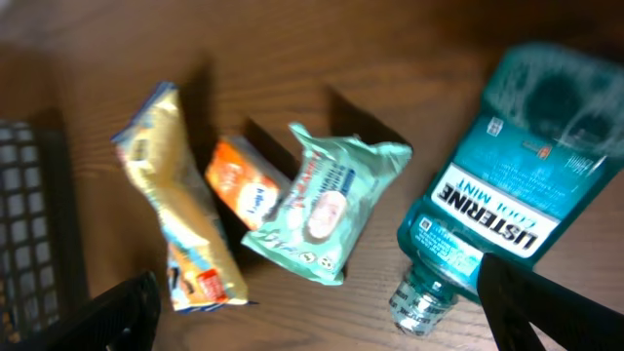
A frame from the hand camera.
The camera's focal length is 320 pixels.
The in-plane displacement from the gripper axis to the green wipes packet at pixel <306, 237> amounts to 2 millimeters to the left and 60 millimeters down.
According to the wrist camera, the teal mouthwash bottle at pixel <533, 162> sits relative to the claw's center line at 12 millimeters up.
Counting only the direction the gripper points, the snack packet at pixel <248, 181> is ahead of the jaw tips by 154 millimeters.
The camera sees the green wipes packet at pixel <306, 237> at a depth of 220 millimeters.
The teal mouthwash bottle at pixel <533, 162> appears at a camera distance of 155 millimeters.
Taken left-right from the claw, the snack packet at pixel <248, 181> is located 49 millimeters to the left.
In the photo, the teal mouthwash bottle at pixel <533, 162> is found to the right of the gripper.
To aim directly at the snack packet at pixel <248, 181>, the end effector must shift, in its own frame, down.
